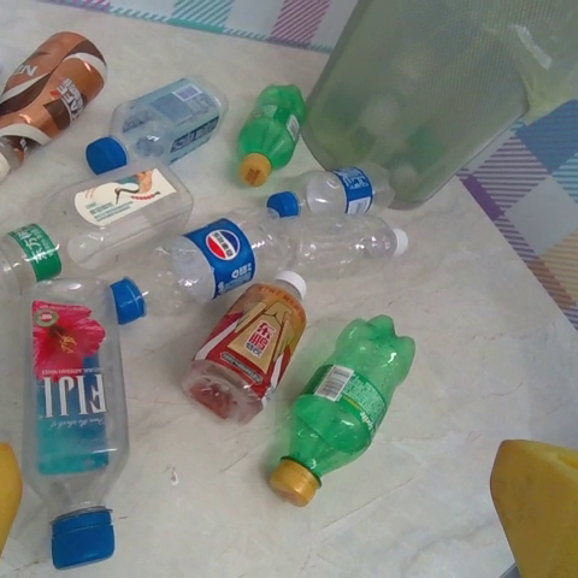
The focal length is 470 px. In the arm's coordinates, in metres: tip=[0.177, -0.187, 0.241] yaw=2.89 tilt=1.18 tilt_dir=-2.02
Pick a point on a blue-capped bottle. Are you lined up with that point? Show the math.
Blue-capped bottle: at (71, 410)
Where the gripper would land if lowered straight down: below the picture
Offset right in the picture ≈ -0.026 m
Offset up in the picture ≈ 0.078 m
Picture right, in the arm's axes = (cos(yaw), sin(yaw)) = (cos(2.89), sin(2.89)) = (-0.969, 0.249)
Picture up, in the arm's axes = (-sin(yaw), cos(yaw)) = (-0.249, -0.969)
Move = offset right × picture right + offset up × picture up = -0.026 × (-0.969, 0.249) + 0.078 × (-0.249, -0.969) = (0.006, -0.082) m
Goal = tip + move = (0.177, -0.187) + (0.006, -0.082) = (0.183, -0.269) m
Length of the move = √(0.006² + (-0.082)²) = 0.082 m
Lined up (within 0.02 m)? 0.082 ≥ 0.02, so no
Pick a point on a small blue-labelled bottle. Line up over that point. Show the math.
Small blue-labelled bottle: at (336, 193)
Where the gripper would land if lowered straight down: below the picture
Offset right in the picture ≈ 0.169 m
Offset up in the picture ≈ 0.342 m
Picture right, in the arm's axes = (cos(yaw), sin(yaw)) = (cos(2.89), sin(2.89)) = (-0.969, 0.249)
Picture up, in the arm's axes = (-sin(yaw), cos(yaw)) = (-0.249, -0.969)
Move = offset right × picture right + offset up × picture up = 0.169 × (-0.969, 0.249) + 0.342 × (-0.249, -0.969) = (-0.249, -0.289) m
Goal = tip + move = (0.177, -0.187) + (-0.249, -0.289) = (-0.072, -0.476) m
Length of the move = √((-0.249)² + (-0.289)²) = 0.381 m
Lined up to begin with (within 0.02 m)? 0.381 ≥ 0.02, so no
